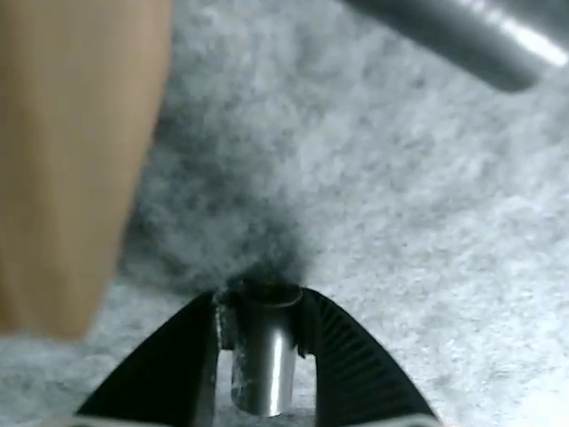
> How far does the camera sit from the sleeve located at <260, 359>? Give it in mm. Number only.
114
> Camera distance of the spot at <501, 333>? Give it in mm. Number only.
144
> Estimate how far the spot at <165, 85> lies from the sleeve located at <260, 359> in the physical scene. Give it in mm. Number only.
73
